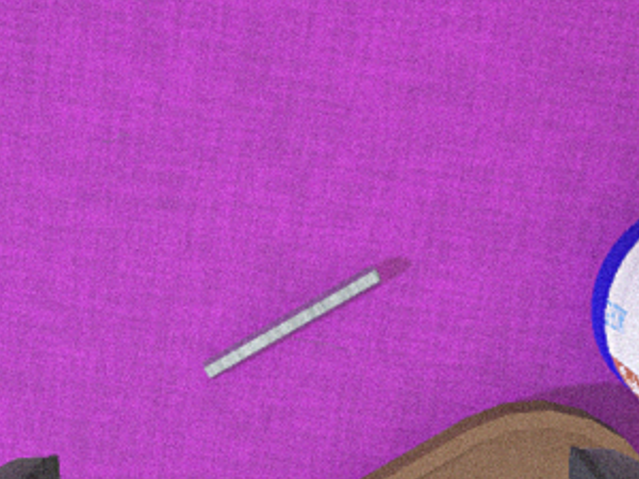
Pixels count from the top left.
Q: Estimate how far from the lens the surface at <120, 465> is.
A: 27.1 centimetres
Q: Tell me how far into the scene the surface at <331, 20> sits, measured from the camera.
A: 25.6 centimetres
Q: please estimate depth for the surface at <111, 328>
A: 26.6 centimetres
Q: Compute the depth of the surface at <478, 392> in camera coordinates.
A: 26.7 centimetres
